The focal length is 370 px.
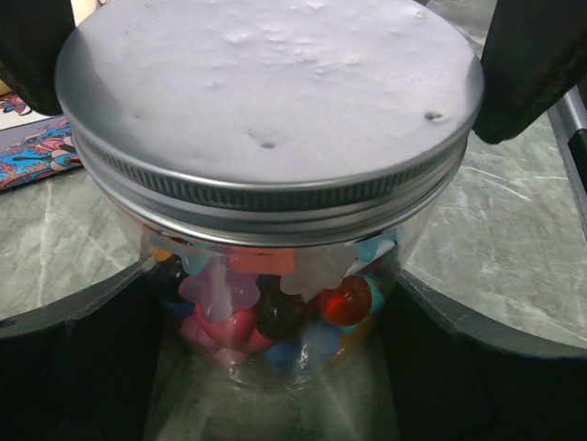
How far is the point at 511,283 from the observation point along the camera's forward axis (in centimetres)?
15.6

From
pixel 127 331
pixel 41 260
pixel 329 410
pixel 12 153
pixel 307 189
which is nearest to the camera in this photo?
pixel 307 189

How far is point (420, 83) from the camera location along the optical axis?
6.4cm

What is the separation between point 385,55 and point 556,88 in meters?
0.03

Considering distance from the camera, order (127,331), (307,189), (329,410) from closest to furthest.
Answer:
(307,189) → (127,331) → (329,410)

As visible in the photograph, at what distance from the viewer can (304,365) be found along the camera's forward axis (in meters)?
0.11

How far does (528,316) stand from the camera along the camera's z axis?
147 millimetres

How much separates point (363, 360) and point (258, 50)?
0.362ft

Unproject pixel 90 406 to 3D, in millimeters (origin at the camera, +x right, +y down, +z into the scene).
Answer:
(-47, 43, 83)

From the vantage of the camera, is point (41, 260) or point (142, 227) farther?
point (41, 260)

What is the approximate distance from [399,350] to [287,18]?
9.8 centimetres

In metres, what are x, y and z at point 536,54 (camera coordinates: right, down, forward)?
(0.041, -0.028, 0.060)

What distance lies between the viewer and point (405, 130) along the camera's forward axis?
56 millimetres

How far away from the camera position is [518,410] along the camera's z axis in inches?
2.27

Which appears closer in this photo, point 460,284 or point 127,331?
point 127,331

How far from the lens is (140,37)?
0.07 m

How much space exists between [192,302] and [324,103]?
55 millimetres

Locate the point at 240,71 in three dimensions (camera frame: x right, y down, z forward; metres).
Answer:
(-0.009, -0.027, 0.065)

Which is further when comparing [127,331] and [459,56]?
[127,331]

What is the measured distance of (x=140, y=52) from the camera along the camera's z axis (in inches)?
2.66

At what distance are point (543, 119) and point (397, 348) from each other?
0.20 m

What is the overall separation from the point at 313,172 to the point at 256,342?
5.8cm

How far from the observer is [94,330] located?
84 mm
